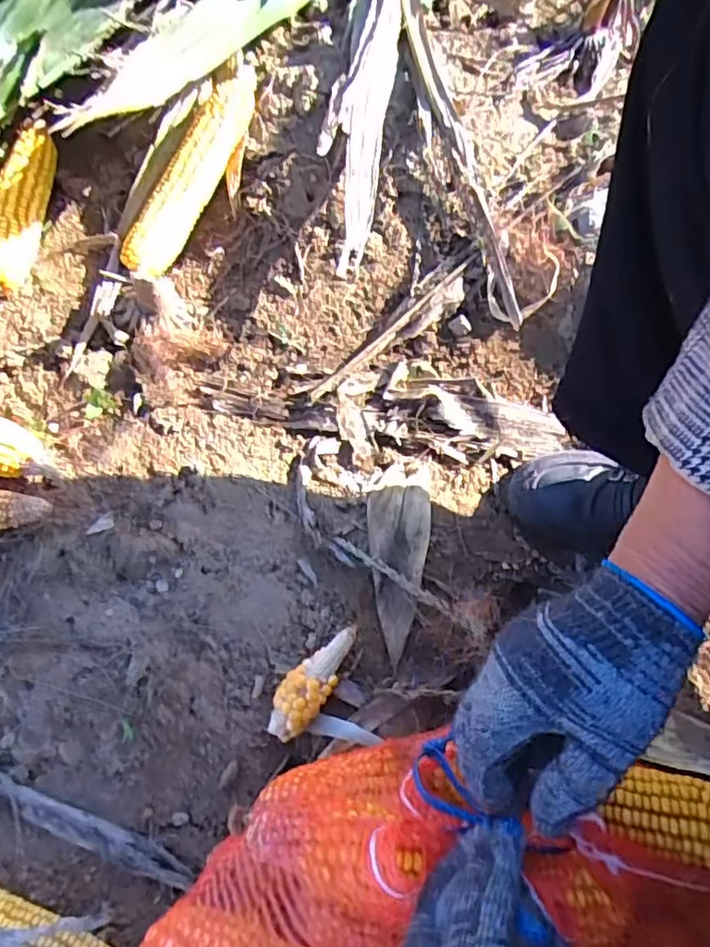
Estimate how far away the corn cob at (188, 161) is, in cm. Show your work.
Edges: (252, 65), (134, 276)
Physical size ≈ 25.3 cm
Size in pixels = √((252 − 134)² + (276 − 65)²) = 242 px
Focal length ≈ 620 px
Depth = focal length × physical size / size in pixels = 620 × 25.3 / 242 = 64.8 cm
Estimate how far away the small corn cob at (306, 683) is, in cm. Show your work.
Edges: (352, 625), (281, 742)
Physical size ≈ 11.2 cm
Size in pixels = √((352 − 281)² + (742 − 625)²) = 137 px
Depth = focal length × physical size / size in pixels = 620 × 11.2 / 137 = 50.7 cm
